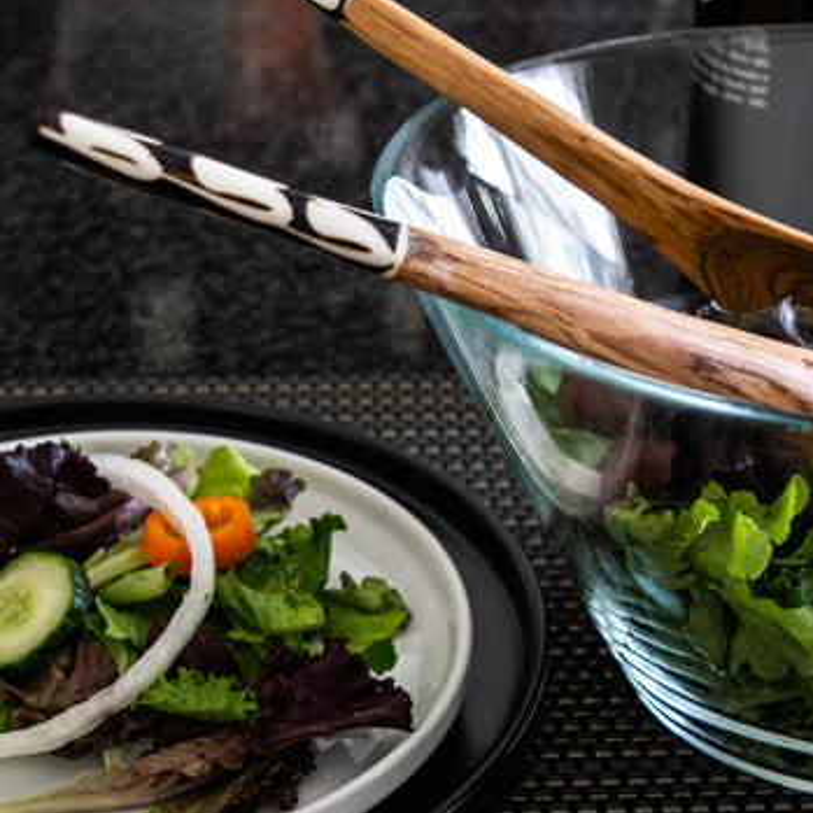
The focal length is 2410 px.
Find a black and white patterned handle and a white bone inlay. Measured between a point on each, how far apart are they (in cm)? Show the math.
Black and white patterned handle: at (224, 192), depth ≈ 54.1 cm
White bone inlay: at (108, 145), depth ≈ 53.1 cm
Difference across the image ≈ 2.6 cm
Depth difference = 54.1 - 53.1 = 1.0 cm
Total distance = √(difference across the image² + depth difference²) = √(2.6² + 1.0²) = 2.8 cm
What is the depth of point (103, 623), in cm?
65.0
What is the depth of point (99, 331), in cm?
87.1
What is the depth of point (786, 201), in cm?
83.2
